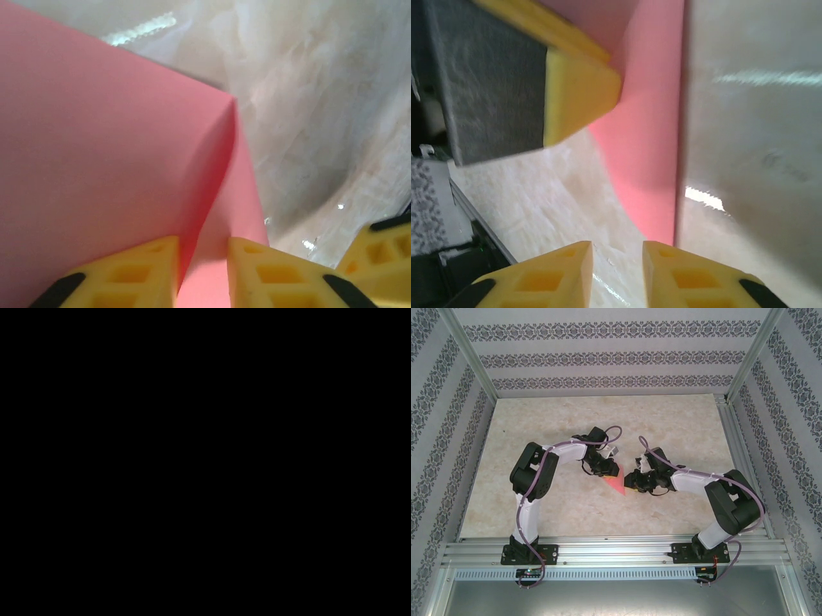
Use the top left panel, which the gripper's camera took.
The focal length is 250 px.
For alignment with the paper @ (96, 161), how should the TCP move across and up or down in its own frame? Answer: 2.8 centimetres left and 4.2 centimetres up.
